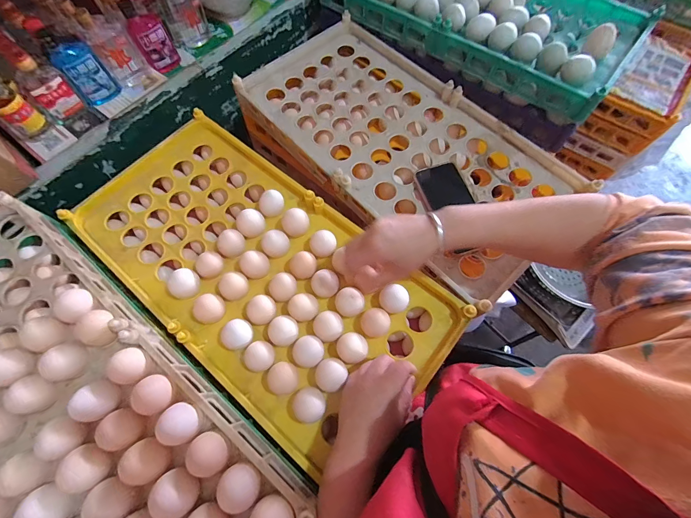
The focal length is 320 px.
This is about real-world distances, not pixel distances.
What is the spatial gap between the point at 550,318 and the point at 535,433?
2.658 feet

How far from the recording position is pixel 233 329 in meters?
0.42

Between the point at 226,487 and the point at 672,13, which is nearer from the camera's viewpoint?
the point at 226,487

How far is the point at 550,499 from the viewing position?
18.8 cm

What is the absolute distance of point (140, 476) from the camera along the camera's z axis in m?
0.31

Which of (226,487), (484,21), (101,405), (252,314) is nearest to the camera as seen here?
(226,487)

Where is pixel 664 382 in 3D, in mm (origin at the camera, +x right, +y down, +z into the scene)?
(181, 70, 178)

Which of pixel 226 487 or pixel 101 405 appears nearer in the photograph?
pixel 226 487

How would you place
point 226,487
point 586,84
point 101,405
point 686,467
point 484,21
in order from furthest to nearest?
point 484,21 → point 586,84 → point 101,405 → point 226,487 → point 686,467

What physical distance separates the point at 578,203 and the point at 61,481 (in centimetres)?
60.1

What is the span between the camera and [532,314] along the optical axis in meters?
0.93

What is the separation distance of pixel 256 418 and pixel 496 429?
28.5 cm

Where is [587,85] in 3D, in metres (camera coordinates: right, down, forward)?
(0.387, -0.278, 0.504)

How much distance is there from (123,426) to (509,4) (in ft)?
2.83

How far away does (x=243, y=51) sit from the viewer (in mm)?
660

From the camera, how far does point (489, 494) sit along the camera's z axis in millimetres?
199

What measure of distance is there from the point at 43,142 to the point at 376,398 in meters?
0.74

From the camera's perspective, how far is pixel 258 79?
601 millimetres

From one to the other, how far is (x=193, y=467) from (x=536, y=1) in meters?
0.98

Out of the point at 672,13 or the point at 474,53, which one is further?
the point at 672,13

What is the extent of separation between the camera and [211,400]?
0.38 metres

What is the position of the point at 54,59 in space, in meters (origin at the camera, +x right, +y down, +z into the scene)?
(-0.505, -0.346, 0.547)

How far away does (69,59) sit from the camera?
0.55 m
